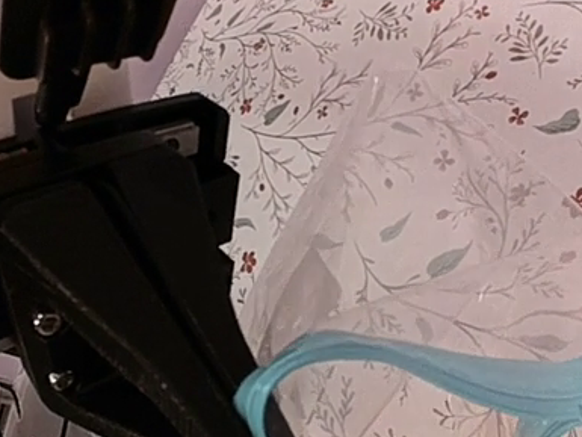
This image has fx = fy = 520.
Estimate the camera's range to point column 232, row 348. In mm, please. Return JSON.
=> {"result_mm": 91}
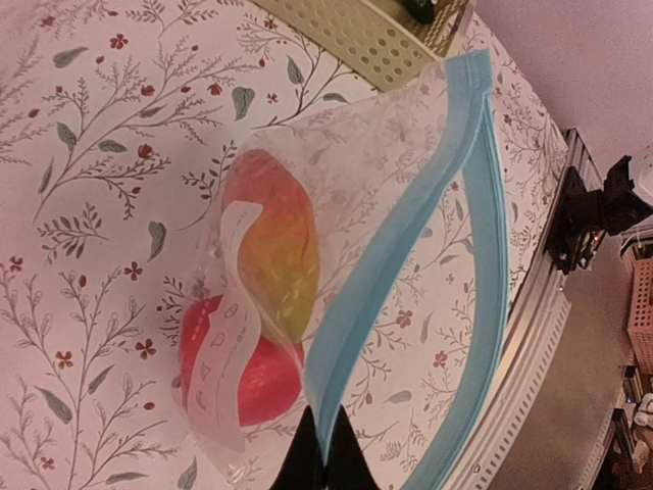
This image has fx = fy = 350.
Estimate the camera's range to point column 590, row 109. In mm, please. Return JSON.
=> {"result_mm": 493}
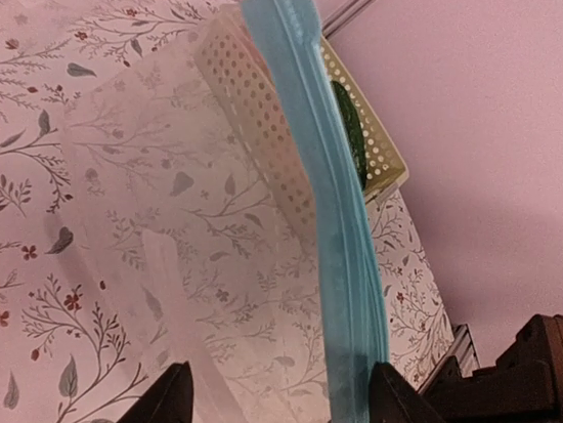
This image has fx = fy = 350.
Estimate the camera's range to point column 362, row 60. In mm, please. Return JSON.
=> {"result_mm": 724}
